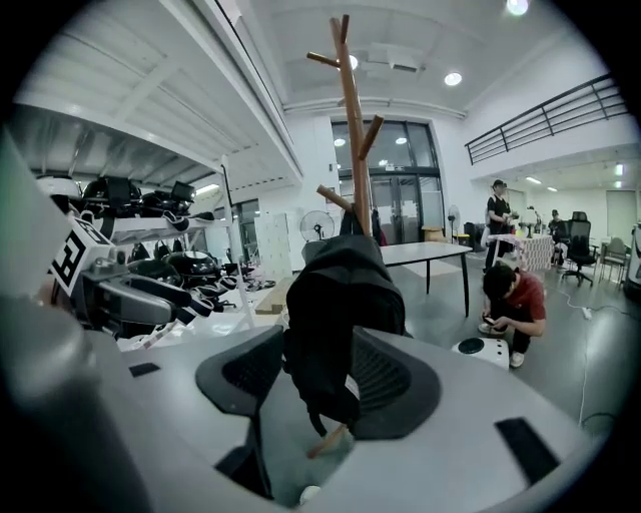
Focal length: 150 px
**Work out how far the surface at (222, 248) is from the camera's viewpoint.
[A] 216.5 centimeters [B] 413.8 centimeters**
B

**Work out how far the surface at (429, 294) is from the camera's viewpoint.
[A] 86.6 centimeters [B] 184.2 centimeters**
B

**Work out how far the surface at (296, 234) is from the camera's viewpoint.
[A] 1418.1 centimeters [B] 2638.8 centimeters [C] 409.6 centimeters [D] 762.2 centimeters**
C

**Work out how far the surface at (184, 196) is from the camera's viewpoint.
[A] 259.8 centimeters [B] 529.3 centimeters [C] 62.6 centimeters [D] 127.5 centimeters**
C

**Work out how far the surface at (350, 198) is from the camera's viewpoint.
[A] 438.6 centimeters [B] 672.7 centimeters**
A

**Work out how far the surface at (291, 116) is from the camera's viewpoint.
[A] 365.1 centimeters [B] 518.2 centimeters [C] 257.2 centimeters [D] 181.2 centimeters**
A

